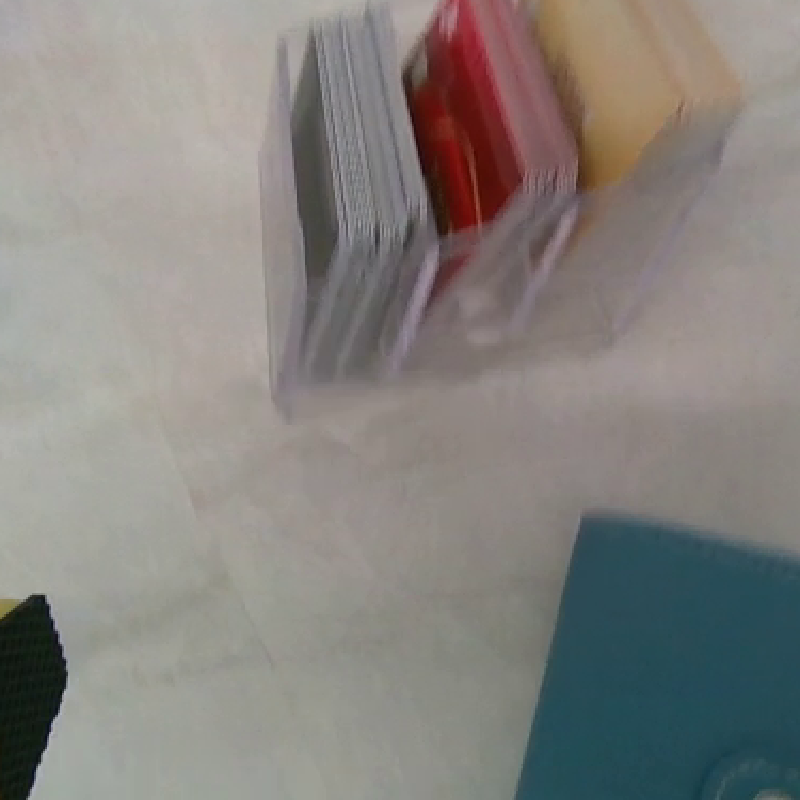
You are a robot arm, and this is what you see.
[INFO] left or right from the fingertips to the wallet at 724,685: Right.
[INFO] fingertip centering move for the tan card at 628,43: 0.037 metres right; 0.046 metres up.
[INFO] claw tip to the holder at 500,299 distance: 0.134 metres.
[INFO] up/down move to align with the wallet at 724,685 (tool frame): 0.068 metres down.
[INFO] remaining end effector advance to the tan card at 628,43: 0.133 metres.
